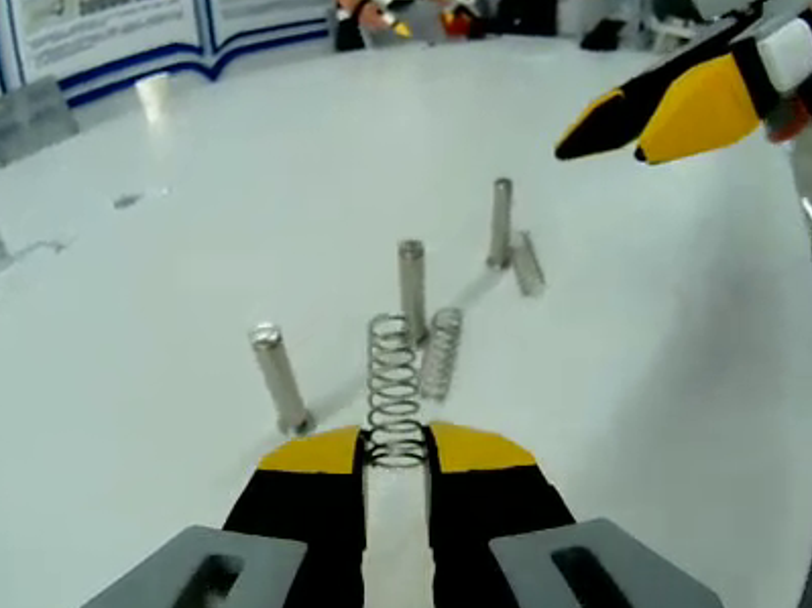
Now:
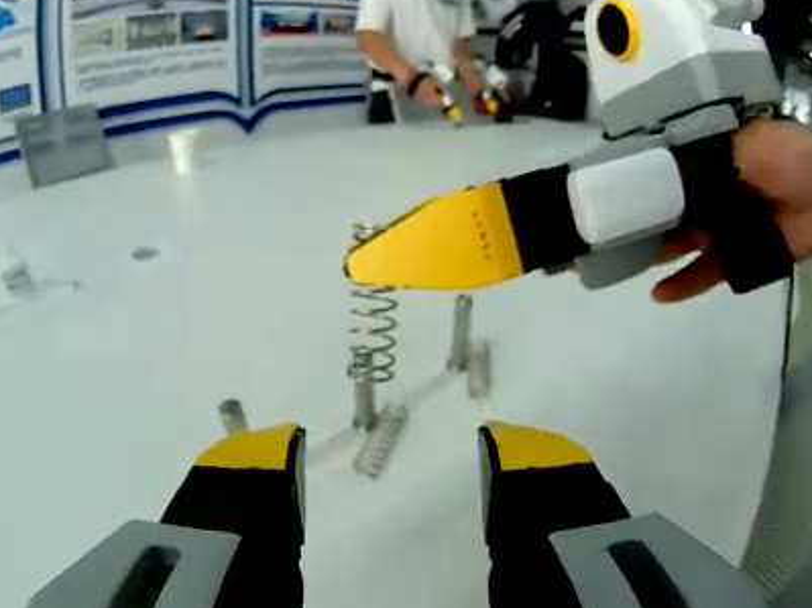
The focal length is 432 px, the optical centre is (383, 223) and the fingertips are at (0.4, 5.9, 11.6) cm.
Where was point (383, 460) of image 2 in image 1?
[446, 376]
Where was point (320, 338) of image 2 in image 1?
[340, 251]
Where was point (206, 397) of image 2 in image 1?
[224, 333]
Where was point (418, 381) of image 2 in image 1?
[461, 286]
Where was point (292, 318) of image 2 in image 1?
[304, 236]
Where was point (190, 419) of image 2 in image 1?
[212, 352]
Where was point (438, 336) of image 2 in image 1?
[470, 236]
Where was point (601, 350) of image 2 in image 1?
[642, 234]
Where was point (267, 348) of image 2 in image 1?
[283, 270]
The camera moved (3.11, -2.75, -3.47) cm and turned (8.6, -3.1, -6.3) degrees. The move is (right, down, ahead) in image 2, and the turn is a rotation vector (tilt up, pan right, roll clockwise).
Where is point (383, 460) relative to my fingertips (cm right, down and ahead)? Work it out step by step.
Same point in image 1: (446, 376)
Lens distortion: large, but it has little effect on this depth
Without the rotation = (446, 376) rotated by (-8.6, 3.1, 6.3) degrees = (453, 463)
Shift in x = 453 - 383 = 70 px
Pixels from centre = 453 - 383 = 70 px
Depth = (focal length * move right - pixels from centre * move ahead) / shift = (432 * 3.11 - 70 * (-3.47)) / 70 = (1343.52 - (-242.9)) / 70 = 1586.42 / 70 = 22.7 cm
Right of the camera ~ 0.0 cm
Down from the camera ~ 14.0 cm
From the fingertips = (right, down, depth) - fingertips = (0.0, 14.0, 22.7) - (0.4, 5.9, 11.6) = (-0.4, 8.1, 11.1) cm
If I closed now, would that point be between the fingertips? no
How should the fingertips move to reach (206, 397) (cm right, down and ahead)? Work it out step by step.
Same point in image 1: (224, 333)
Lens distortion: too large to triangulate
Depth ~ 25.9 cm
Right of the camera ~ -12.0 cm
Down from the camera ~ 11.8 cm
From the fingertips = (right, down, depth) - fingertips = (-12.0, 11.8, 25.9) - (0.4, 5.9, 11.6) = (-12.4, 5.9, 14.3) cm
If I closed now, would that point be between the fingertips? no
